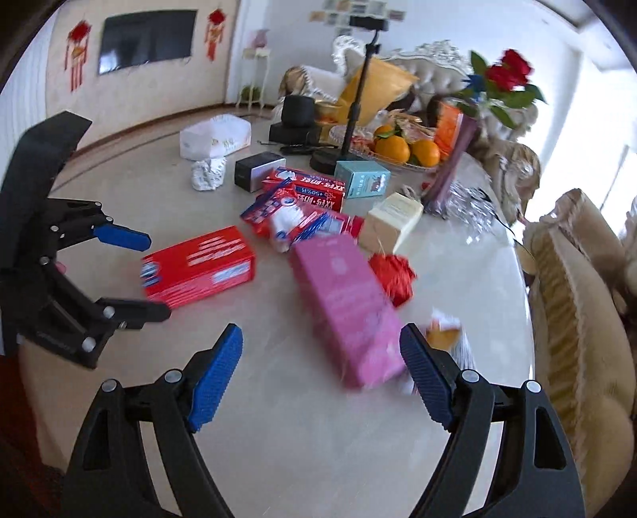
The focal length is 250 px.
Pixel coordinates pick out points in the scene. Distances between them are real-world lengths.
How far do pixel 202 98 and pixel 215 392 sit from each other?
3.76 meters

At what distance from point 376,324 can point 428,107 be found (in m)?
1.76

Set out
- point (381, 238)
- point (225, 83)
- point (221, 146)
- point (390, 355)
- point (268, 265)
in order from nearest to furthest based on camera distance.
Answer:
1. point (390, 355)
2. point (268, 265)
3. point (381, 238)
4. point (221, 146)
5. point (225, 83)

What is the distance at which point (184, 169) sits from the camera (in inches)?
14.67

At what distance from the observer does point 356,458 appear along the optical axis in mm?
129

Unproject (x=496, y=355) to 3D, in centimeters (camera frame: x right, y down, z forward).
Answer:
(19.6, 10.5, 21.1)

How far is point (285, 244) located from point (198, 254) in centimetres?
9.4

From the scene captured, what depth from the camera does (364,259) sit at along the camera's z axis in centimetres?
20.8

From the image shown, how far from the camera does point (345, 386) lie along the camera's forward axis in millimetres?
170

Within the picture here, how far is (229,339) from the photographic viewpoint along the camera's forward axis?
99mm

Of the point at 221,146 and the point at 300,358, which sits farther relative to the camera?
the point at 221,146

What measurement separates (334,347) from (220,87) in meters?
3.89

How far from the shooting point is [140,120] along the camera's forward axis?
1.94 m

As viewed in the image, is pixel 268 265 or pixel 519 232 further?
pixel 519 232

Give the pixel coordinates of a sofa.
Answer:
(577, 319)

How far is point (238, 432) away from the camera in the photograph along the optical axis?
0.424 ft

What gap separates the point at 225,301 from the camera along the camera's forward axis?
0.673 feet

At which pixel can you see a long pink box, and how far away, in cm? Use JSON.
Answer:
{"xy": [346, 299], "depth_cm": 18.2}

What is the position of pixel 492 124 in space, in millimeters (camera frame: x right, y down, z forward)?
(1231, -1002, 1236)
